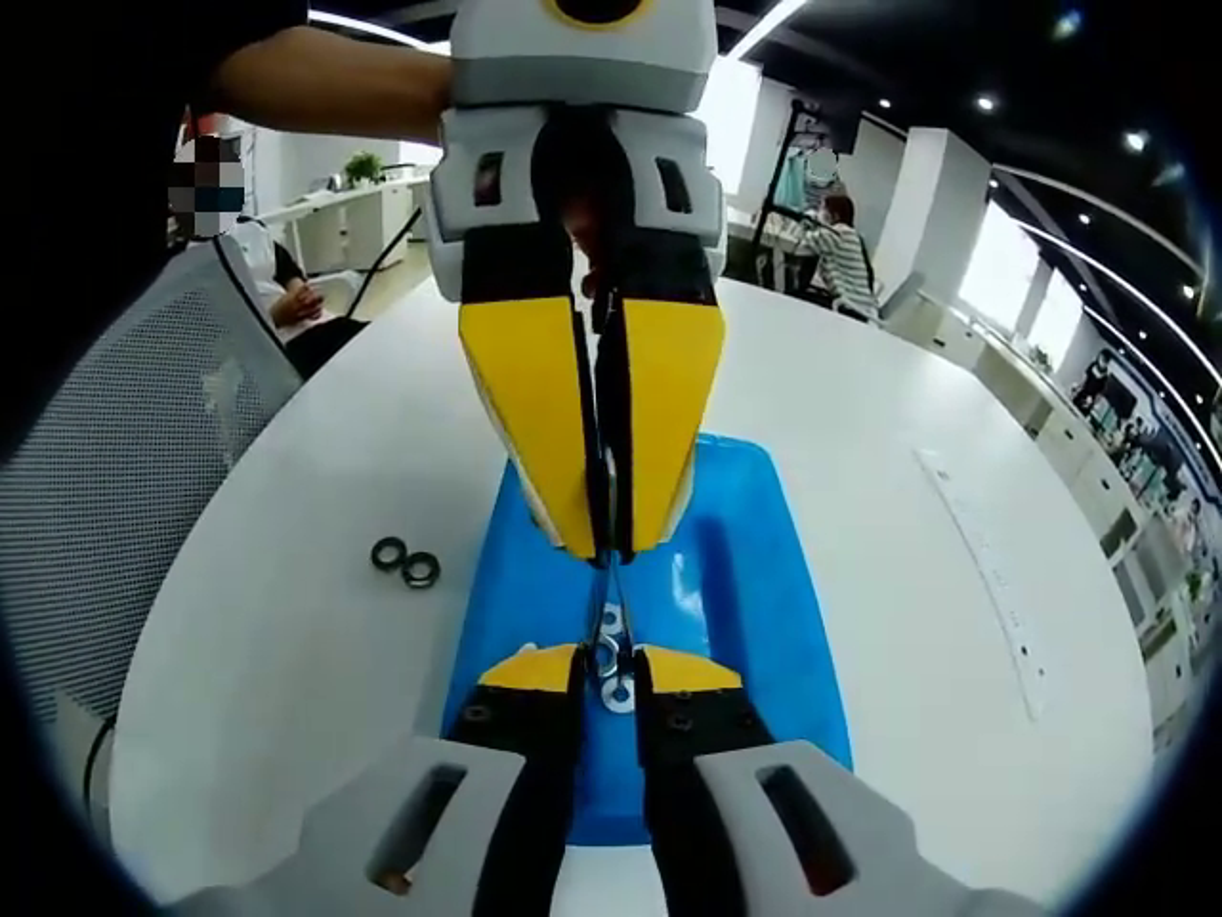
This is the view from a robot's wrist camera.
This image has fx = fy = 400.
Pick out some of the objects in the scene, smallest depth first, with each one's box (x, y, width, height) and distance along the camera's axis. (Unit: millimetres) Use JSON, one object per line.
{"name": "silver metal washer", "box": [600, 602, 24, 34], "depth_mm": 166}
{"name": "blue plastic tray", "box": [445, 436, 407, 410], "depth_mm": 186}
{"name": "green potted plant", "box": [344, 151, 42, 36], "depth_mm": 2244}

